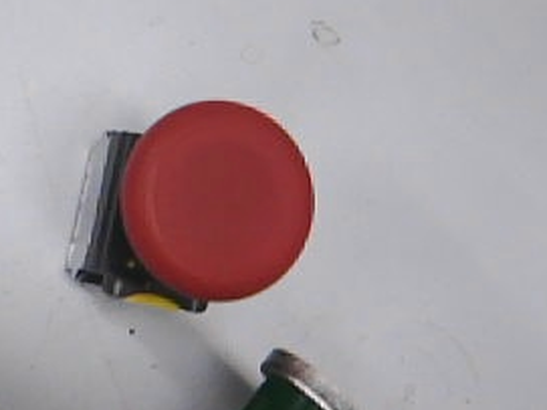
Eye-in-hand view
Query: How far apart, point to point, are pixel (160,3) and pixel (459,51), in inches?
Result: roughly 3.6 inches
Query: which is deeper pixel (27,178) or pixel (166,241)
Result: My answer is pixel (27,178).
Query: Tell me how far into the scene pixel (160,3) sits, measured from the camera. Report lengths in inches.
Result: Maybe 10.4 inches.
Query: Work out which of pixel (182,346) and pixel (162,299) is closer to the camera.
Result: I'd say pixel (162,299).
Query: Please compute the straight-line distance between pixel (166,241) and pixel (162,299). Report lengths in inches.
Result: Close to 1.5 inches.
Query: Pixel (459,51) — depth, in inches?
Result: Looks like 11.7 inches.
Query: Tell me the distance from the viewpoint to pixel (305,13). Report lengths in inches.
Result: That's 11.0 inches.
Query: What's the 3D distance pixel (305,13) to pixel (27,178), in inches?
Result: About 3.6 inches apart.
